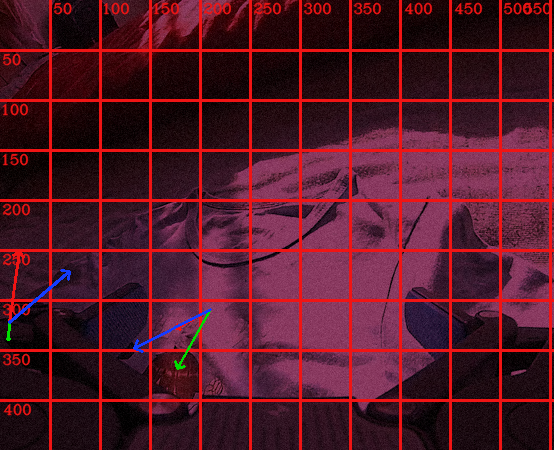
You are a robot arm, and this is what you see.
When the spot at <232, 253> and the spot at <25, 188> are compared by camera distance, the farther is the spot at <25, 188>.
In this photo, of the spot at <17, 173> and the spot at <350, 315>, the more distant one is the spot at <17, 173>.
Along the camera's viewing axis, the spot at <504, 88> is 12.8 inches out.
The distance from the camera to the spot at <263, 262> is 13.0 inches.
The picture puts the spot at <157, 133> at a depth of 26.2 inches.
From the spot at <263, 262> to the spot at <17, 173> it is 42.6 inches.
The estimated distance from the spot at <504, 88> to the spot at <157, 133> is 21.6 inches.
